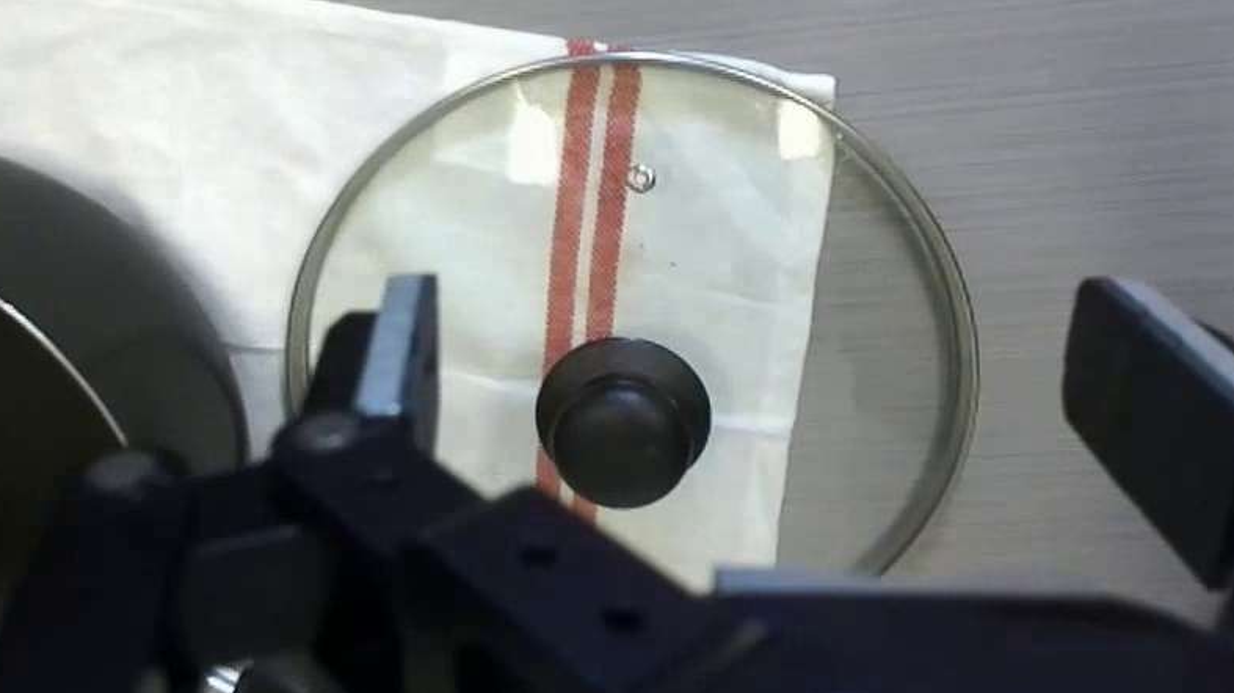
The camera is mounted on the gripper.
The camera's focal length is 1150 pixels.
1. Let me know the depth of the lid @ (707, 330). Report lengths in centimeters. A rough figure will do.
42cm.
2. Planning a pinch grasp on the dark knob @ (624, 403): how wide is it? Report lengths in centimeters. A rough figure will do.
5cm.
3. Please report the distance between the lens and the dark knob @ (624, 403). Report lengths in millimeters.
369mm.
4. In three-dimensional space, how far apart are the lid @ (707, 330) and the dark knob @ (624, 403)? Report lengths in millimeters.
61mm.
